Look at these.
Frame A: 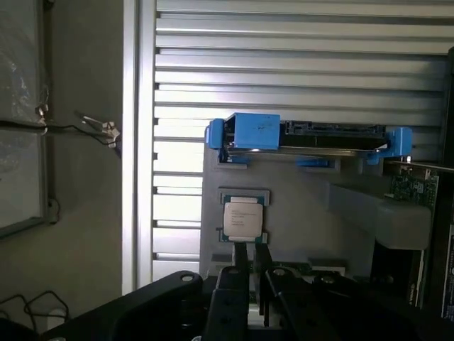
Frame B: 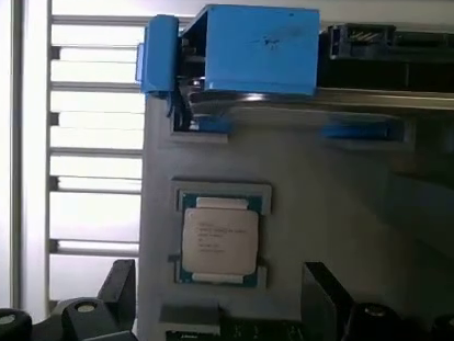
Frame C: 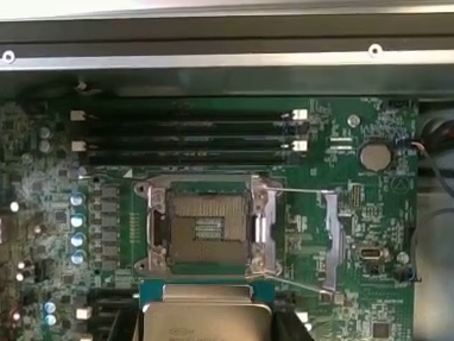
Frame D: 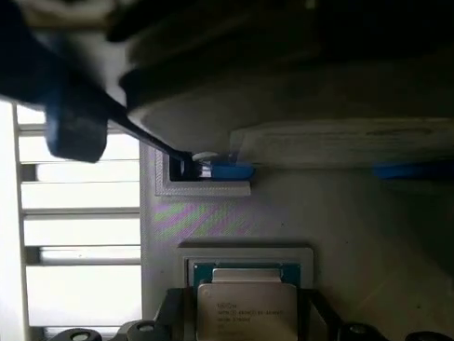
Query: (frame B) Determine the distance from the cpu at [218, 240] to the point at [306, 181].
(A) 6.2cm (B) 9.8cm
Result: A
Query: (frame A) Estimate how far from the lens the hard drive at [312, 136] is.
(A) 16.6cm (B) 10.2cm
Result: A
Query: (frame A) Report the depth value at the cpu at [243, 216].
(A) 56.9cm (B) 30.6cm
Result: B
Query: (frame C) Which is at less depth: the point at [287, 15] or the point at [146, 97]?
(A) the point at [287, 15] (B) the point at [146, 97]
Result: A
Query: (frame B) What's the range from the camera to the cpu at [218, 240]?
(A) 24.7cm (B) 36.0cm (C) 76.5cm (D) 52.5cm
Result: A
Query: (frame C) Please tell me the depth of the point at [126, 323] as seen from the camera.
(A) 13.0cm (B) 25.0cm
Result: A
